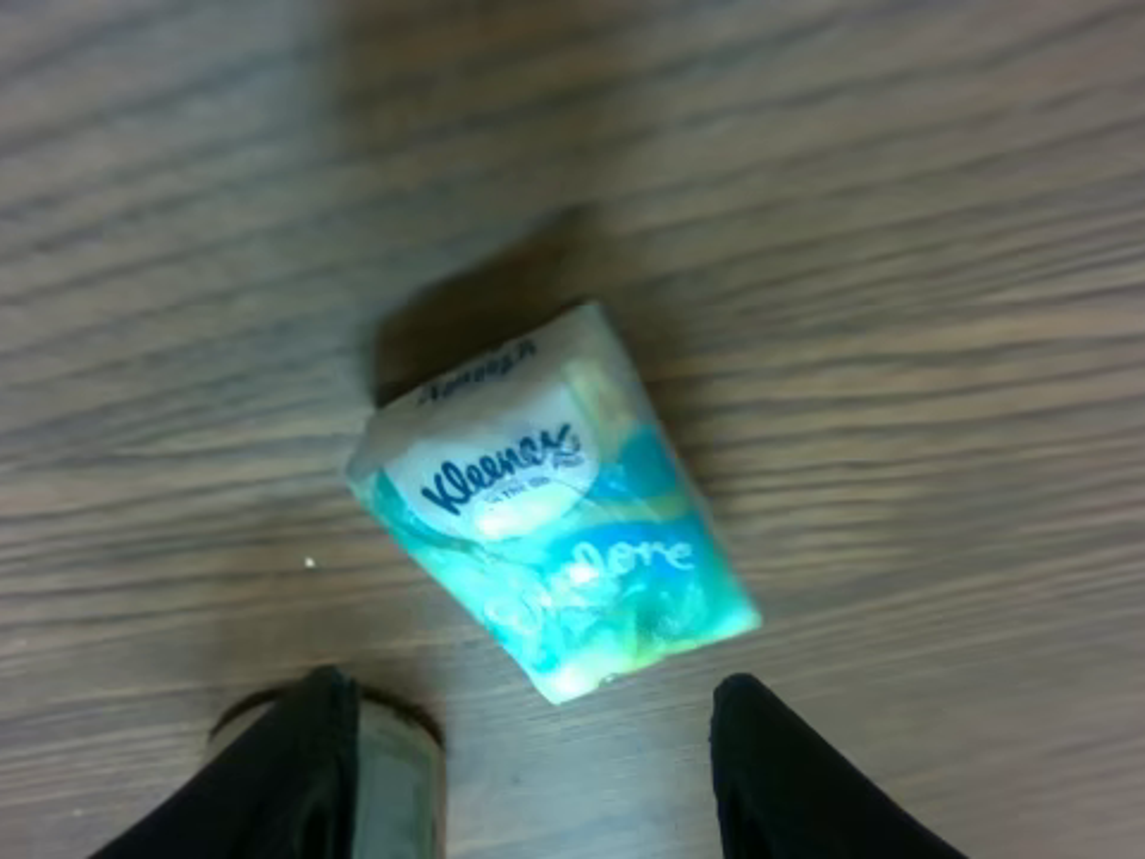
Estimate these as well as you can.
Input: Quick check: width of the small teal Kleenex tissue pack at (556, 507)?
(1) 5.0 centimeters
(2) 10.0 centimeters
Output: (1) 5.0 centimeters
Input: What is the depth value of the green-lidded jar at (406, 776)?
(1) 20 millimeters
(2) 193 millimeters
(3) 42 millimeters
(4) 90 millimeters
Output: (2) 193 millimeters
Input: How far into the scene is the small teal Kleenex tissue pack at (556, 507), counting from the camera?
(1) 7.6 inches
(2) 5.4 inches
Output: (2) 5.4 inches
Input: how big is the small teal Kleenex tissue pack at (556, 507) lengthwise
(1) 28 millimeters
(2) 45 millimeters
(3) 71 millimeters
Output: (3) 71 millimeters
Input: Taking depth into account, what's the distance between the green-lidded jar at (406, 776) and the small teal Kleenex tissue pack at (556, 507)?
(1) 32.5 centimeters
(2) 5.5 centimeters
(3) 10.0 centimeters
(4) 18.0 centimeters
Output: (3) 10.0 centimeters
